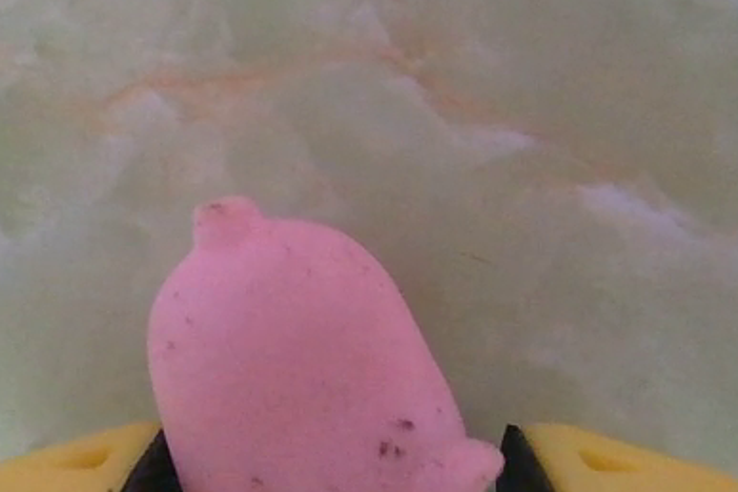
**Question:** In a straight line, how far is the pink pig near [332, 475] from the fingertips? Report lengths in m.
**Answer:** About 0.017 metres straight-line.

